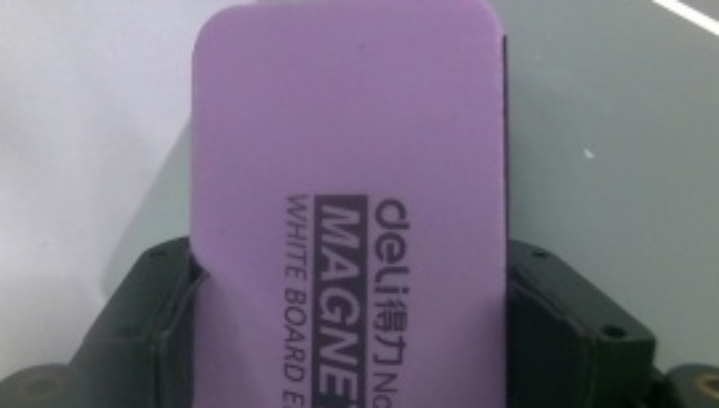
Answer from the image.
Give me the range from the camera to the spot at [515, 404].
Approximately 79mm
How far does the camera sit from the spot at [227, 228]?
Approximately 80mm
Which object has the greater depth, the spot at [150, 276] or the spot at [560, 44]?
The spot at [560, 44]
